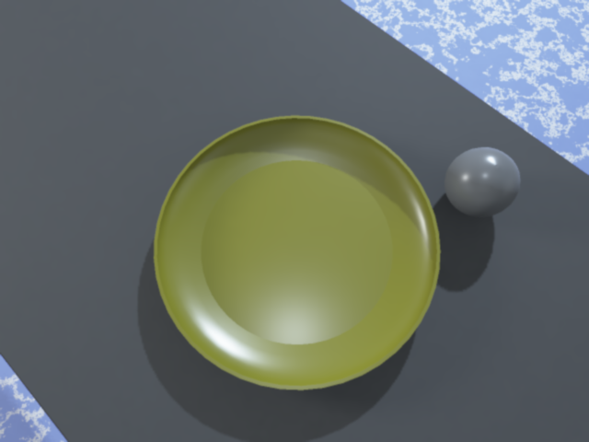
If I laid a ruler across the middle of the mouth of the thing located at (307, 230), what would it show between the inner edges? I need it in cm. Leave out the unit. 25.7
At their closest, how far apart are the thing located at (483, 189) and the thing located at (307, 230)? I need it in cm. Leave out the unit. 2.1
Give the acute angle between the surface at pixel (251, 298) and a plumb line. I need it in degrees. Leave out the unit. 90
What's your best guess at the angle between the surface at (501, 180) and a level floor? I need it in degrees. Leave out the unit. 24
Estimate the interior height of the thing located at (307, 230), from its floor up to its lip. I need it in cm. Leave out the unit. 2.6
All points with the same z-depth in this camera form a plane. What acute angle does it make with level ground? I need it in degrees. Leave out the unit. 20
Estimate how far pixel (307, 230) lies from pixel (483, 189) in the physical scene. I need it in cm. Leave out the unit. 16.6
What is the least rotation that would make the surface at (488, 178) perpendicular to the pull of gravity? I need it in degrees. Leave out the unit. 23
